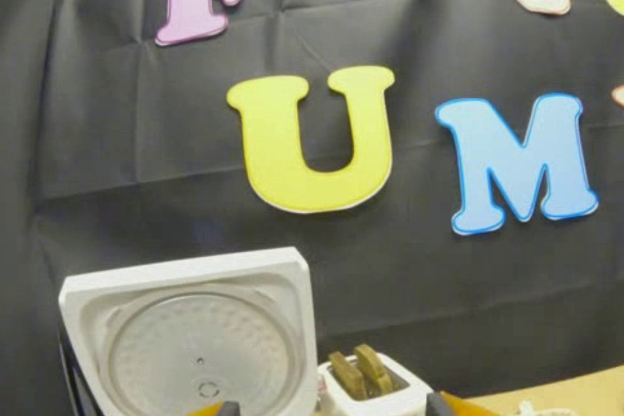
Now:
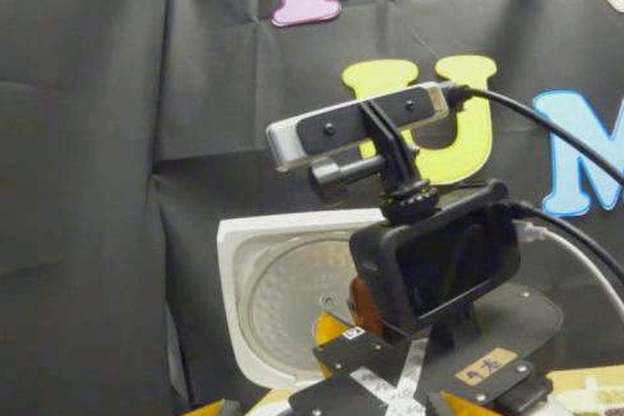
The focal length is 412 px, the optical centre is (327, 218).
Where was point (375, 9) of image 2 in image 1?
[264, 22]
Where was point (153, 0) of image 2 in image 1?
[36, 24]
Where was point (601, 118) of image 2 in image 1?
[511, 124]
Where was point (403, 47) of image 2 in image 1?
[293, 61]
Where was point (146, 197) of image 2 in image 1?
[28, 240]
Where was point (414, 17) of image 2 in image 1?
[306, 28]
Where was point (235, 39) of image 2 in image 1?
[118, 62]
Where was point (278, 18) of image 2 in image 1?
[161, 37]
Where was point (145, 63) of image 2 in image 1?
[25, 92]
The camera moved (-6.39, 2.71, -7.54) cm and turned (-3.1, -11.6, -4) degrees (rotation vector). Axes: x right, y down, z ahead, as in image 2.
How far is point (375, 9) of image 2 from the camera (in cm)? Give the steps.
Match in image 1: (264, 22)
Lens distortion: too large to triangulate
Depth by eye ≈ 93.3 cm
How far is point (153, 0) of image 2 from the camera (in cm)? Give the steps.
Match in image 1: (36, 24)
Lens distortion: too large to triangulate
Depth by eye ≈ 98.7 cm
